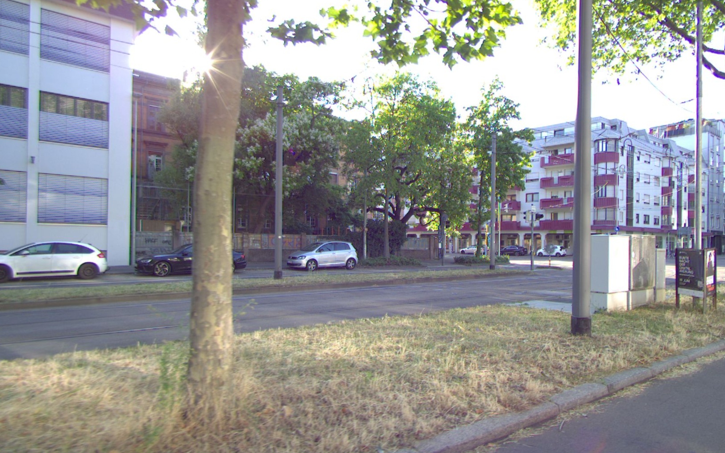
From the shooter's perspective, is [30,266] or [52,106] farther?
[52,106]

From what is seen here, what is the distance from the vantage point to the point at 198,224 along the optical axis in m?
2.89

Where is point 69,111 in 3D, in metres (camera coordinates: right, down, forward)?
(-14.39, -5.45, 22.43)

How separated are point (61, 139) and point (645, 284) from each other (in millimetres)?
24682

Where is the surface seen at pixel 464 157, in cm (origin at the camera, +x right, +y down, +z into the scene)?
(775, -503, 3316)

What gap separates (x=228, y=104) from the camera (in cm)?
293

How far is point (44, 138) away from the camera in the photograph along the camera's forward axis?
21418mm

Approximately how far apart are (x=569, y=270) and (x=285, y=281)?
916 centimetres

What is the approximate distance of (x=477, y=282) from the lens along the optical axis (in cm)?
1566

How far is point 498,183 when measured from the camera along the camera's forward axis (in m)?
31.8

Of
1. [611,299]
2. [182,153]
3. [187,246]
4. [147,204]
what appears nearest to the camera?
[187,246]

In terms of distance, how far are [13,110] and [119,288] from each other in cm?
1522

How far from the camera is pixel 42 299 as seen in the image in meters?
10.1

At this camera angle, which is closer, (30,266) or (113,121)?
(30,266)

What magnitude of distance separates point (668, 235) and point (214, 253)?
7975 centimetres

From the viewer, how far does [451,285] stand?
583 inches

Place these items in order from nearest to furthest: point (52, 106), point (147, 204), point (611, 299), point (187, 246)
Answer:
point (187, 246) < point (611, 299) < point (52, 106) < point (147, 204)

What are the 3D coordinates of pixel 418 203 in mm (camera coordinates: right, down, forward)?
(4724, -1842, 36524)

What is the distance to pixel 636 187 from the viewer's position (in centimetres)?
5944

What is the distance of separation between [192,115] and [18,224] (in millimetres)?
23105

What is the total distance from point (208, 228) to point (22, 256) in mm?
17657

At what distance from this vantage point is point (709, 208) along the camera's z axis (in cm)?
7731
